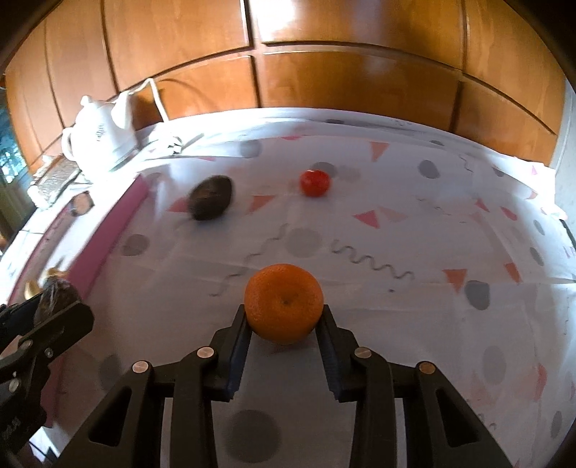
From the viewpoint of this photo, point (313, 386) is 102 millimetres away.
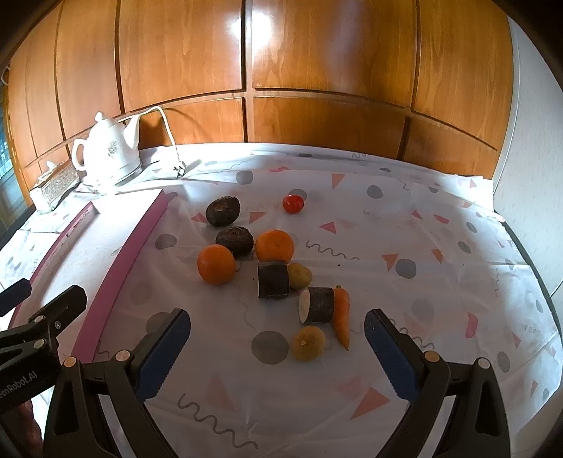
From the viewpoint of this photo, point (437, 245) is 265 millimetres away.
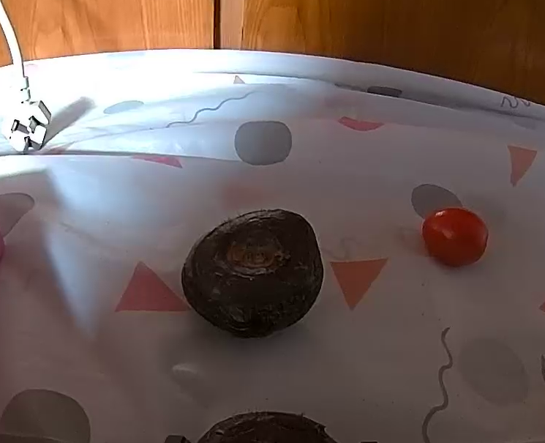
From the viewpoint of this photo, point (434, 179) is 246 millimetres away.
